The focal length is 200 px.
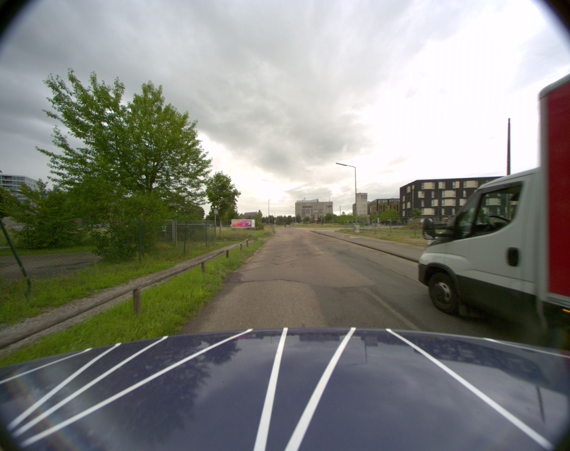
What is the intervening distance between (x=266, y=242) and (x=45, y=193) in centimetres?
1534

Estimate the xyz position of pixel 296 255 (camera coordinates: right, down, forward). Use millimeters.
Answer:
(563, 1478, 10617)

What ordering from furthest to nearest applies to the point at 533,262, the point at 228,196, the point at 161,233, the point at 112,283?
the point at 228,196, the point at 161,233, the point at 112,283, the point at 533,262

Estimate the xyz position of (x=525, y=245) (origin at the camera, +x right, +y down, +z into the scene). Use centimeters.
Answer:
(263, 20, 220)

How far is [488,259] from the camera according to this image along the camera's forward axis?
273 centimetres

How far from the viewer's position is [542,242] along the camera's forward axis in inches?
82.1

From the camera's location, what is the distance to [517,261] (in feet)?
7.40

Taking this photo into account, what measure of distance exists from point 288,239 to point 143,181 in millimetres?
14276

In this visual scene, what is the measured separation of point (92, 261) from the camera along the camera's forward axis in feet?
32.8

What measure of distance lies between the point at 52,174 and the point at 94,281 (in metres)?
7.86

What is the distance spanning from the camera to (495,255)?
2.18m

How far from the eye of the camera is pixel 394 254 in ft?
33.7

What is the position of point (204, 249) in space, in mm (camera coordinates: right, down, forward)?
(-4999, 1305, 12234)

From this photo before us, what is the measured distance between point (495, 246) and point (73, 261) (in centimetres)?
1516

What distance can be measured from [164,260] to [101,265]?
2217mm

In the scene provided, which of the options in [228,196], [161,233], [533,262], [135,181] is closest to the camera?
[533,262]

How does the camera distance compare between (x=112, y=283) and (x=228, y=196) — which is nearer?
(x=112, y=283)

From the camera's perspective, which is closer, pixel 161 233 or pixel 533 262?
pixel 533 262

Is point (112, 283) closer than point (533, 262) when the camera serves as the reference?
No

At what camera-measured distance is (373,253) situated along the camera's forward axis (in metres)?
11.0

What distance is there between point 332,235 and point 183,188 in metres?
16.7

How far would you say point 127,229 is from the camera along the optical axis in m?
7.84

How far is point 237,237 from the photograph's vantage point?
20499 mm
